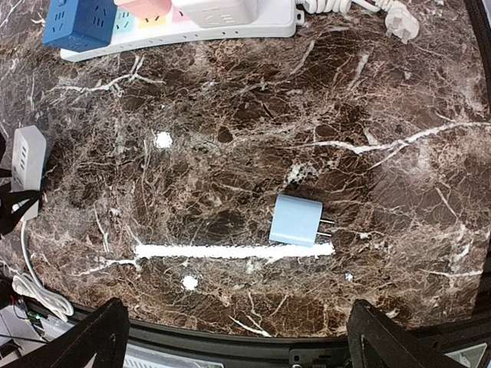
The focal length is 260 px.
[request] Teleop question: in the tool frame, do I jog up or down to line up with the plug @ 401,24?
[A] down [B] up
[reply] [B] up
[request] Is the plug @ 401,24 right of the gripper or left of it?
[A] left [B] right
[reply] [B] right
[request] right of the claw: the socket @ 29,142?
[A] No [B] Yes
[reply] [A] No
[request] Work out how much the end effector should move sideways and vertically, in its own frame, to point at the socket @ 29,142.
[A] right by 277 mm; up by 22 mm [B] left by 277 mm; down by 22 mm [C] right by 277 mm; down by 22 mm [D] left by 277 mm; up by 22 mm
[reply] [D] left by 277 mm; up by 22 mm
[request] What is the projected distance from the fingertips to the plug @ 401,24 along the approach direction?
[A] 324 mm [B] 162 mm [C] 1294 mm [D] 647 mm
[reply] [B] 162 mm
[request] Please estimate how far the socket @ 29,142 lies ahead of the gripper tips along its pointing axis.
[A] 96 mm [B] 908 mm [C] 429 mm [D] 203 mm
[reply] [D] 203 mm
